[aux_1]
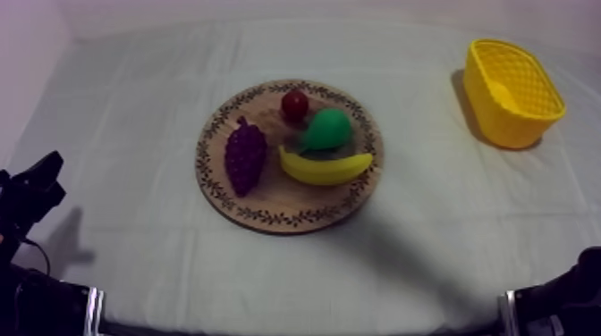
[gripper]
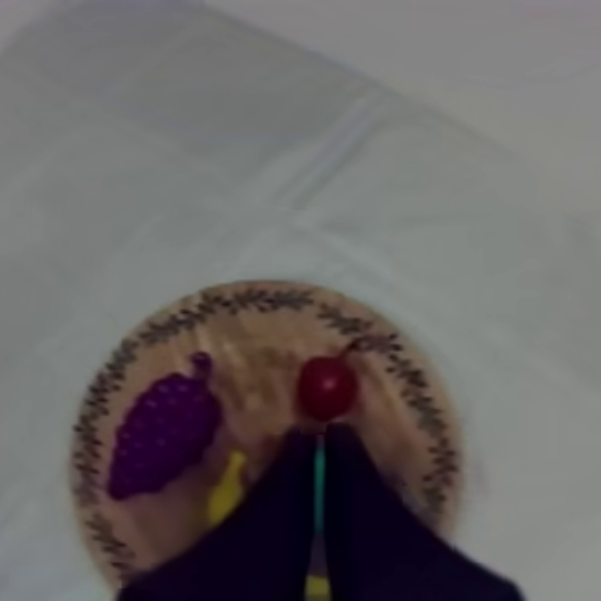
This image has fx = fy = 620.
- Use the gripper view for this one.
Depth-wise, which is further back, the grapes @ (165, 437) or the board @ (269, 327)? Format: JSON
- {"result": "board"}
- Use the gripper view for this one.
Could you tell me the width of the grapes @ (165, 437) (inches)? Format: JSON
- {"result_in": 2.5}
